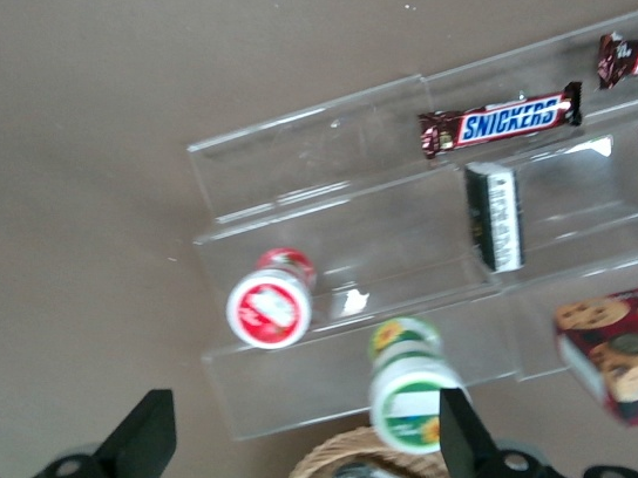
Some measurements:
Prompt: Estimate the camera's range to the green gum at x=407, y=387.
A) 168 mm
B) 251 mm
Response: B)

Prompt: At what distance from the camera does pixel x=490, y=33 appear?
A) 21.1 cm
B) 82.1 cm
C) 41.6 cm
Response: C)

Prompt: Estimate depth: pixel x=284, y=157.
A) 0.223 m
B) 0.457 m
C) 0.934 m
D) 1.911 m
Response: B)

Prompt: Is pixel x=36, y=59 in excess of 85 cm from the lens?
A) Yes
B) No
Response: B)

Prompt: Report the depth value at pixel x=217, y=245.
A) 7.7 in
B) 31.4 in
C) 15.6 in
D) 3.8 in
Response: C)

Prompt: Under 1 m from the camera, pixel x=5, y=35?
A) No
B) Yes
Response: B)

